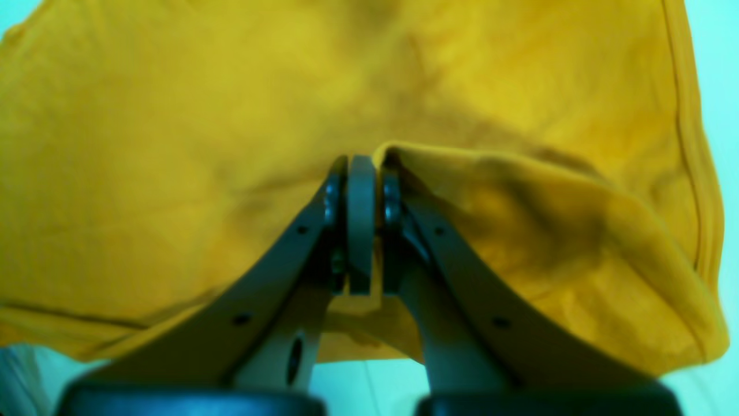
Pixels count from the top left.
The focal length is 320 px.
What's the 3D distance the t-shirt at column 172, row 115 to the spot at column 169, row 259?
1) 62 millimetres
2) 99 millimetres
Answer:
2)
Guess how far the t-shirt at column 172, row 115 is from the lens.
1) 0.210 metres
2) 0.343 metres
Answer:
1)
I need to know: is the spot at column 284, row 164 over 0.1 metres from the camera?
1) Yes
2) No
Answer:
1)
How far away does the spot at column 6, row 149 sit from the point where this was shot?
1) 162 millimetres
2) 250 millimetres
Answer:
2)
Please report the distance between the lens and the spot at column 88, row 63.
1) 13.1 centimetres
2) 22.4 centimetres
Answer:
2)
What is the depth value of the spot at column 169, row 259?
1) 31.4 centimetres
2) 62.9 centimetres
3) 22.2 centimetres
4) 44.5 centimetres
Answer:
3)
